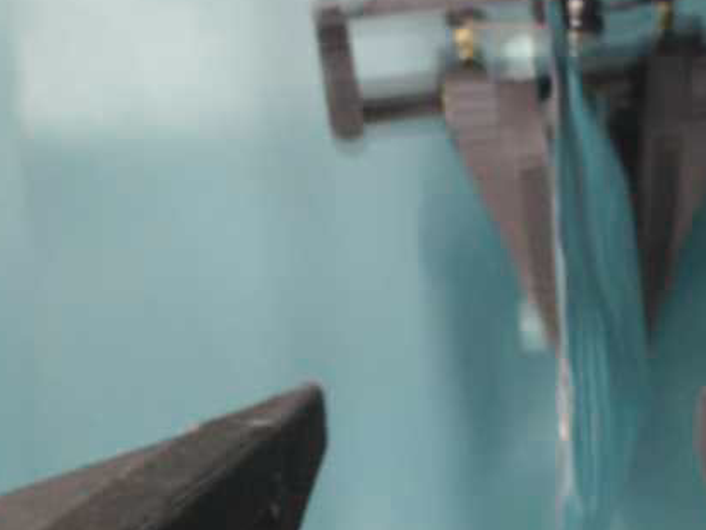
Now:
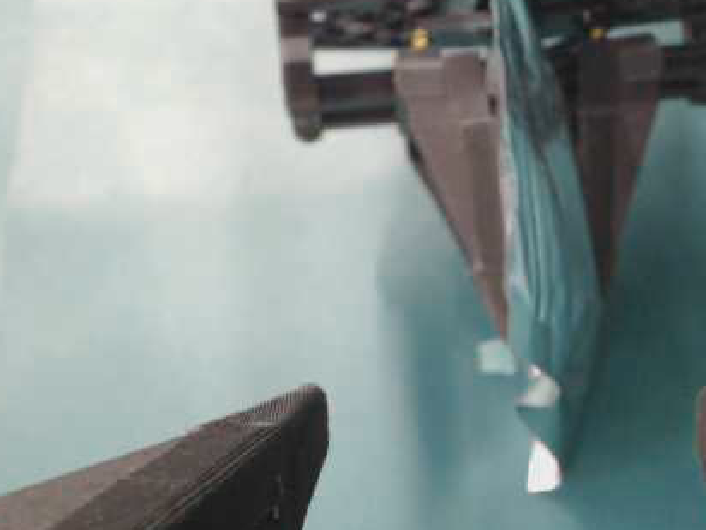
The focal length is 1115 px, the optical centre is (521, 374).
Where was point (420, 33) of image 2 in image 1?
[468, 33]
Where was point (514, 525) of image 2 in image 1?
[556, 503]
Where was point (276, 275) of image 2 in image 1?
[313, 233]
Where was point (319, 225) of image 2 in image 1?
[355, 177]
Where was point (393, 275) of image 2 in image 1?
[433, 237]
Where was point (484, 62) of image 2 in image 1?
[539, 81]
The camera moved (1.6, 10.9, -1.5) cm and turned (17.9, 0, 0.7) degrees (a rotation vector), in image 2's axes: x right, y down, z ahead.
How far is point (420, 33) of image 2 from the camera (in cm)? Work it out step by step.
Same point in image 1: (468, 33)
Lens distortion: small
Without the rotation = (468, 33) rotated by (-17.9, 0, -0.7) degrees = (468, 392)
Shift in y = 392 − 33 = 359 px
Pixels from centre = 392 − 374 = 18 px
Depth = (focal length × move down − pixels from centre × move ahead) ÷ shift = (1115 × 10.9 − 18 × (-1.5)) ÷ 359 = (12153.5 − (-27)) ÷ 359 = 12180.5 ÷ 359 = 33.9 cm
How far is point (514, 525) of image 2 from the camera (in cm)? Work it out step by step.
Same point in image 1: (556, 503)
Lens distortion: small
Without the rotation = (556, 503) rotated by (-17.9, 0, -0.7) degrees = (563, 882)
Shift in y = 882 − 525 = 357 px
Pixels from centre = 882 − 374 = 508 px
Depth = (focal length × move down − pixels from centre × move ahead) ÷ shift = (1115 × 10.9 − 508 × (-1.5)) ÷ 357 = (12153.5 − (-762)) ÷ 357 = 12915.5 ÷ 357 = 36.2 cm
